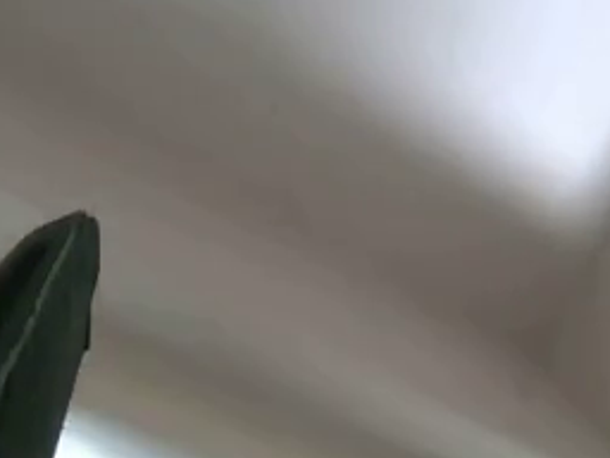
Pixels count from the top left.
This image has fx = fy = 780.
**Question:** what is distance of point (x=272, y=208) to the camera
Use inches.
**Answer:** ~12.7 in

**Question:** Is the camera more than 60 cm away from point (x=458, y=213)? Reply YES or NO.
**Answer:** NO

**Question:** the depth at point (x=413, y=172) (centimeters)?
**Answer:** ~33.2 cm

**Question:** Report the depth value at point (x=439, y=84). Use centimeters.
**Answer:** ~32.6 cm

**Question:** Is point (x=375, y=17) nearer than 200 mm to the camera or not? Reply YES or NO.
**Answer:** NO

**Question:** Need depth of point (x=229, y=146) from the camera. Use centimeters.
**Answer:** ~31.5 cm

